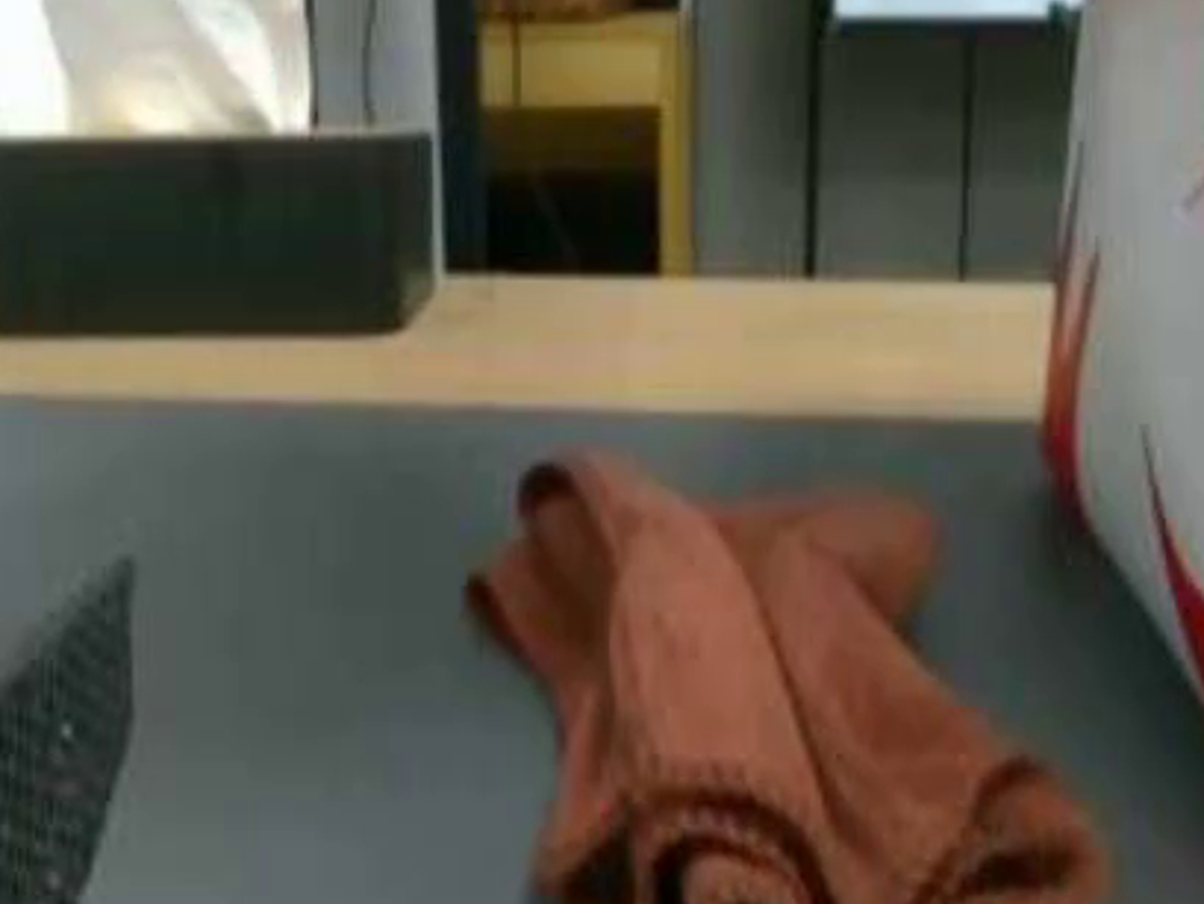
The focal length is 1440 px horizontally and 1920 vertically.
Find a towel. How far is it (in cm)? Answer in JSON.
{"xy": [802, 855], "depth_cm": 27.0}
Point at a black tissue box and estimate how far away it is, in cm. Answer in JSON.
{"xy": [104, 237], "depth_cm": 75.5}
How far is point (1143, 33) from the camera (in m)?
0.385
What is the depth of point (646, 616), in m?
0.309
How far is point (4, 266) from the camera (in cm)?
76.5
